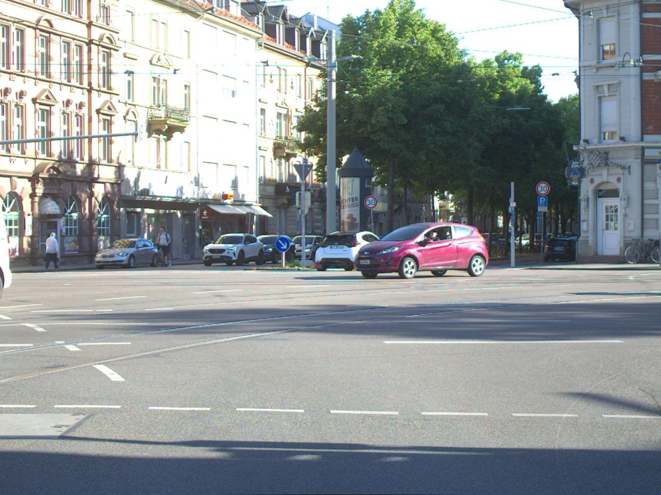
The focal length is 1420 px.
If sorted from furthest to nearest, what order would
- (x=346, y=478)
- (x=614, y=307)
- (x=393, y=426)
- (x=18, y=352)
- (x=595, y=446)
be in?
(x=614, y=307) → (x=18, y=352) → (x=393, y=426) → (x=595, y=446) → (x=346, y=478)

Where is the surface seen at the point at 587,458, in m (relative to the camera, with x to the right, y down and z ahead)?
(1.65, 1.35, 9.10)

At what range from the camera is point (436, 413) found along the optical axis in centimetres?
1107

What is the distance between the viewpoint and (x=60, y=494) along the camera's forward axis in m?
7.66

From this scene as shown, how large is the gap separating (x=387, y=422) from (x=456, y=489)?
251cm

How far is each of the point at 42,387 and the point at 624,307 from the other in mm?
13338

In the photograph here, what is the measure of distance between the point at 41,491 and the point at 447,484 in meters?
2.28

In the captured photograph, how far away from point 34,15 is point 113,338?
51.9 meters

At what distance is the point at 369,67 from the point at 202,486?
6248cm

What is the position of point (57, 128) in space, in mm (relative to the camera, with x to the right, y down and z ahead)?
(-13374, -5812, 69385)

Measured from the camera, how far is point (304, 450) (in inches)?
363

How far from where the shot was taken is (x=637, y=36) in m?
57.9

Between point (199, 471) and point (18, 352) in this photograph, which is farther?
point (18, 352)

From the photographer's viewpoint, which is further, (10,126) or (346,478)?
(10,126)

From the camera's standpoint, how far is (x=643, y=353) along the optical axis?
15959 mm

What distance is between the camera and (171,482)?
8.11m

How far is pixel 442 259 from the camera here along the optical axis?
3700 cm

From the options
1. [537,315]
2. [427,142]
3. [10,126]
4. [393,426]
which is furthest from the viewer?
[427,142]

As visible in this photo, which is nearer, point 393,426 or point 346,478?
point 346,478

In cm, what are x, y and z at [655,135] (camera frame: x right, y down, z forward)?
(1320, -453, 5750)

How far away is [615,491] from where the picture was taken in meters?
8.01

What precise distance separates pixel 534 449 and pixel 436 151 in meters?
59.4

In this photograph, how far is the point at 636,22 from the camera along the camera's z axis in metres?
57.8
